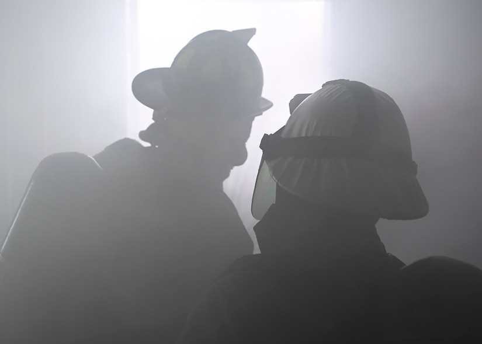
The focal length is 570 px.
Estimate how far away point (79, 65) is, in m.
1.381
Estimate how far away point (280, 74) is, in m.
1.241
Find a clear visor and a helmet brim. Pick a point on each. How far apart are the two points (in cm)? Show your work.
Clear visor: pixel (263, 191), depth ≈ 99.5 cm
Helmet brim: pixel (159, 94), depth ≈ 125.7 cm
Gap across the image ≈ 30.1 cm
Depth gap = 125.7 − 99.5 = 26.2 cm
Straight-line distance = √(gap across the image² + depth gap²) = √(30.1² + 26.2²) = 39.9 cm
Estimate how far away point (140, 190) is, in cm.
112.3
